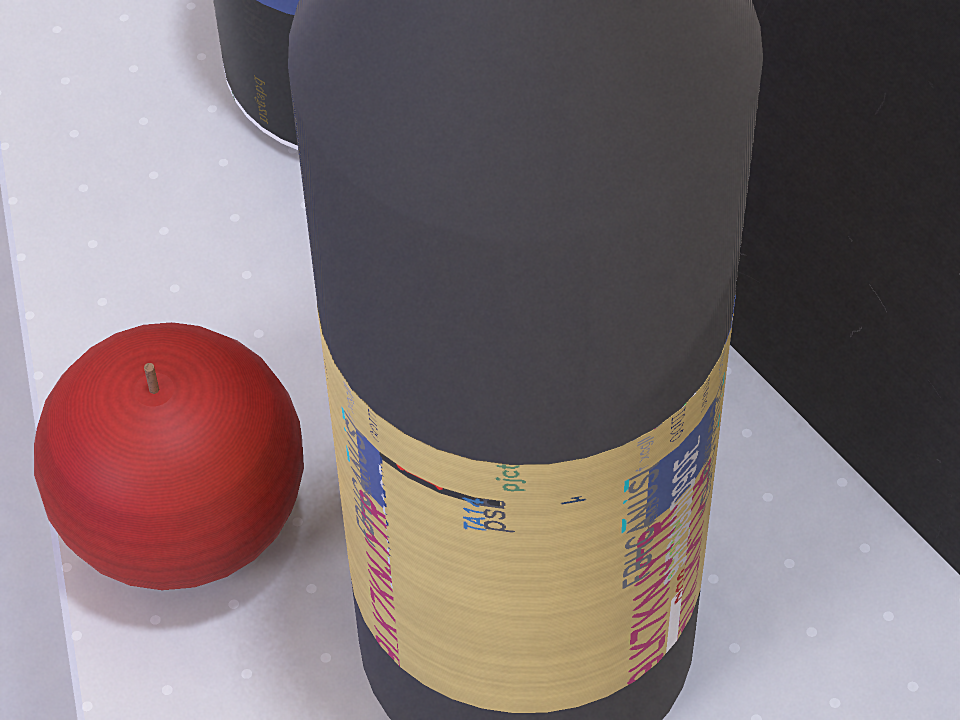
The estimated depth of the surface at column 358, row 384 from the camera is fifty-two centimetres.
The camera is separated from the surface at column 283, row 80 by seventy-two centimetres.
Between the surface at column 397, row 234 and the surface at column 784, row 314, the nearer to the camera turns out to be the surface at column 397, row 234.
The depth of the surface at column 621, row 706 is sixty-two centimetres.
